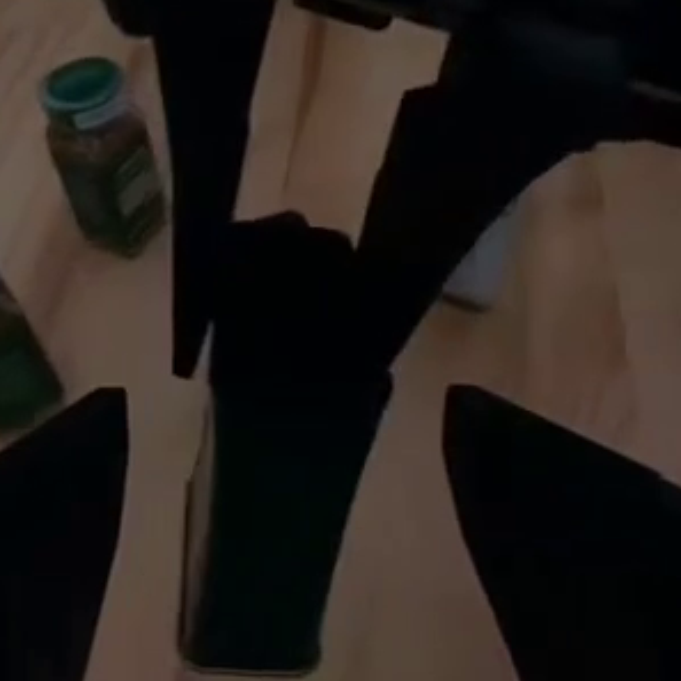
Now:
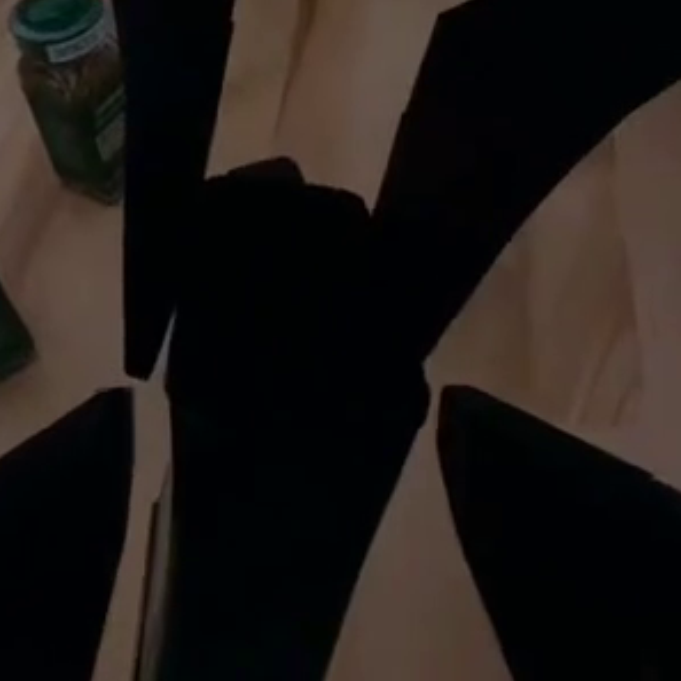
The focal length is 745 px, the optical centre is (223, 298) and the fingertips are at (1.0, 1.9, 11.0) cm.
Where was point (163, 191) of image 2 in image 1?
[201, 230]
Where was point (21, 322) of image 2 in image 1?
[51, 367]
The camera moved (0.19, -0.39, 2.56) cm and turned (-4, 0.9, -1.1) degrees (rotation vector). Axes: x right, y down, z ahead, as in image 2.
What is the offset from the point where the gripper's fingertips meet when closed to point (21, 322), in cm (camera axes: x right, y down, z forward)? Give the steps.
In image 1: (51, 367)
Lens distortion: small
Corrected for the turn = (51, 367) rotated by (4, -0.9, 1.1) degrees = (39, 312)
Shift in x = 39 - 21 = 18 px
Pixels from centre = 39 - 223 = -184 px
Depth = (focal length · move right - pixels from centre · move ahead) / shift = (745 · 0.19 - (-184) · 2.56) / 18 = (141.55 - (-471.04)) / 18 = 612.59 / 18 = 34.0 cm
Right of the camera = (x - centre x) · depth / focal length = (21 - 223) · 34.0 / 745 = -9.2 cm
Down from the camera = (y - centre y) · depth / focal length = (322 - 298) · 34.0 / 745 = 1.1 cm
Offset = (right, down, depth) - fingertips = (-9.2, 1.1, 34.0) - (1.0, 1.9, 11.0) = (-10.2, -0.8, 23.0) cm
If I closed now, would that point be between the fingertips? no
